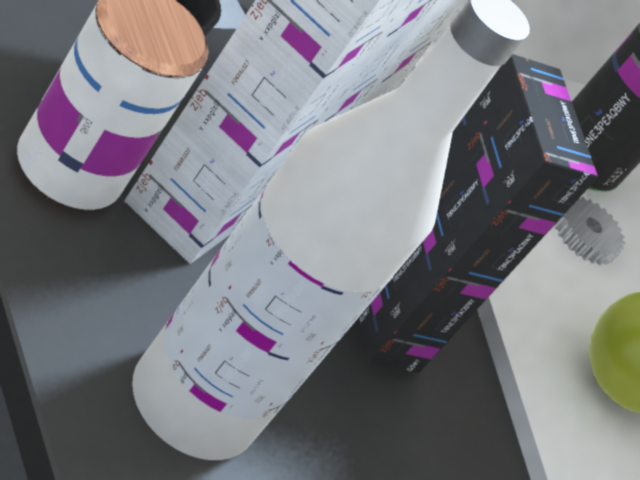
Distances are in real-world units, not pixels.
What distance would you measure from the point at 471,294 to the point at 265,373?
0.572ft

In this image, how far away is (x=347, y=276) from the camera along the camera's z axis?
0.802 meters

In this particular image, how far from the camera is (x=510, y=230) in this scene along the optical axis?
3.082ft

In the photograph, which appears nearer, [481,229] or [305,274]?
[305,274]

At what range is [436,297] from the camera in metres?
0.976

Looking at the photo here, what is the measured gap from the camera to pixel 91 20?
90.9 cm

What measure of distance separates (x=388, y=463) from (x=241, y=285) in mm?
192

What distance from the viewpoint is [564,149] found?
3.006 feet

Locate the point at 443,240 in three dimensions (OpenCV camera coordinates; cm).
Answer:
(7.0, 0.0, 97.1)

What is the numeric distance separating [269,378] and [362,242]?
0.352ft

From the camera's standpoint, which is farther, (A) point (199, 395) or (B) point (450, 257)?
(B) point (450, 257)

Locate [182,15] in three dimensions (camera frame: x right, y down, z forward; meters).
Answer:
(-0.075, -0.123, 0.933)

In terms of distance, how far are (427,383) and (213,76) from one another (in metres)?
0.238

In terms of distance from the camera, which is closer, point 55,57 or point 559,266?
point 55,57

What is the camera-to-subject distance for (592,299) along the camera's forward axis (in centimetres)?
114.7

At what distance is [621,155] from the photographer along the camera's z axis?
1.202m

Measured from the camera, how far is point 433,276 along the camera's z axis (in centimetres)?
97.2
